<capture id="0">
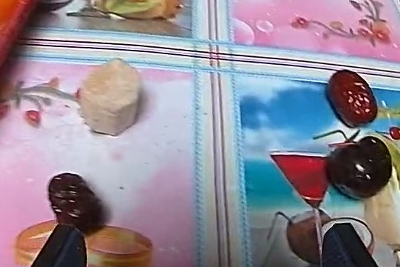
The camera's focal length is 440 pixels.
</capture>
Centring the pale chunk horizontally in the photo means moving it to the right.
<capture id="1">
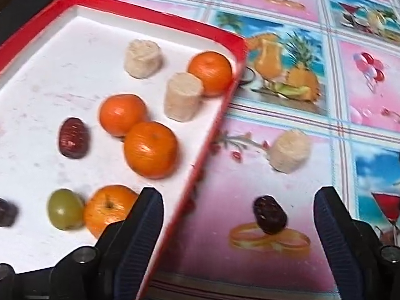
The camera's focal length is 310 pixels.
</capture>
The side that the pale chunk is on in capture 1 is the right.
